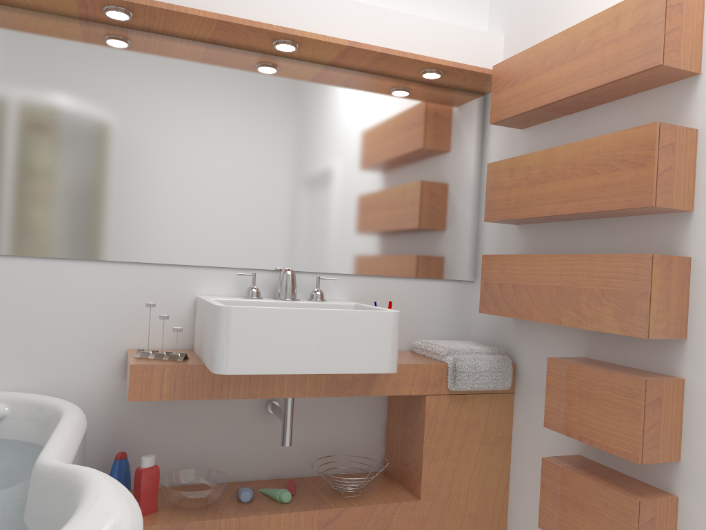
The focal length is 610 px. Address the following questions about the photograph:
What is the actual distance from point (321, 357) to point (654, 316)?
103cm

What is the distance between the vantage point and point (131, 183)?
2334mm

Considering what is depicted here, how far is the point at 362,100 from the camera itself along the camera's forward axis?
2.67 metres

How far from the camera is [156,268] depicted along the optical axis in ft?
7.81

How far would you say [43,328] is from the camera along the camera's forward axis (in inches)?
88.2

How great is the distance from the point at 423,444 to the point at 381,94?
4.92ft

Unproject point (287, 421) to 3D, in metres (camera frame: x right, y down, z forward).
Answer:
(-0.25, 0.59, 2.32)

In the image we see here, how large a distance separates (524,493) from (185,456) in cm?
137

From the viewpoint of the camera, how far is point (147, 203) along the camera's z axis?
235 centimetres

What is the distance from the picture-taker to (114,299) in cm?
233

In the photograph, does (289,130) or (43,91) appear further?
(289,130)

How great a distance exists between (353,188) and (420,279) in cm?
52

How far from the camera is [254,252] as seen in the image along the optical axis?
8.23ft

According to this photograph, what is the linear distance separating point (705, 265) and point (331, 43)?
1.52m

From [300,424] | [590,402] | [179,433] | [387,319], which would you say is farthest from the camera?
[300,424]

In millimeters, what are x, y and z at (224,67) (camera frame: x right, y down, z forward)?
(-517, -794, 2457)

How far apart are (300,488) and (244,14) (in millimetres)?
1877

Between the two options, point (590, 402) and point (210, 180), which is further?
point (210, 180)

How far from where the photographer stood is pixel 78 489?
3.76ft

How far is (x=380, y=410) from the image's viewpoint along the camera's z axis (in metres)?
2.74

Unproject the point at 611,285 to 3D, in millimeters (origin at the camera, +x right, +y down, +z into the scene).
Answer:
(798, 63, 1889)

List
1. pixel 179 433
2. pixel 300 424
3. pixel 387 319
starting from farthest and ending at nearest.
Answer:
pixel 300 424 > pixel 179 433 > pixel 387 319

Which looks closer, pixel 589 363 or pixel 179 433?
pixel 589 363
